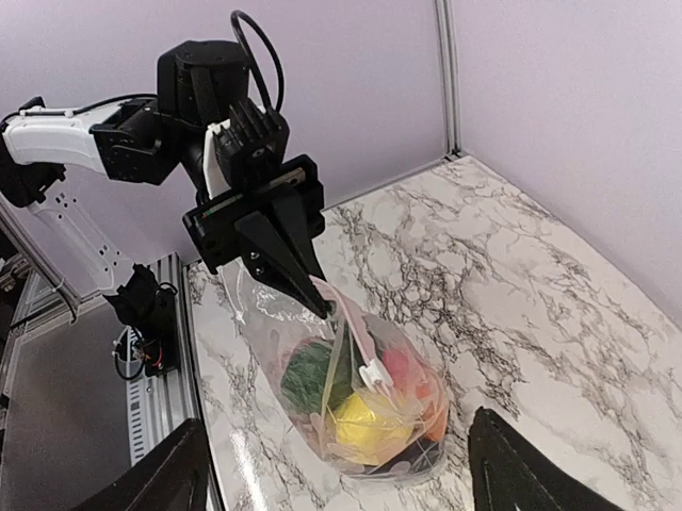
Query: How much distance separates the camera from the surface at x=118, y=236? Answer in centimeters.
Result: 72.4 cm.
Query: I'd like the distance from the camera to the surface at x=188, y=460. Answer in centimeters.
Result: 7.6 cm.
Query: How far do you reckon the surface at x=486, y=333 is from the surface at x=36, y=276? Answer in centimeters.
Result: 122.3 cm.
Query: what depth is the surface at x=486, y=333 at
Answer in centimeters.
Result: 49.3 cm.
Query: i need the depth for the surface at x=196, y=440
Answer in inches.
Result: 3.3 in.
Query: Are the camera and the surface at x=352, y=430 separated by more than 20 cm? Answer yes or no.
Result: Yes.
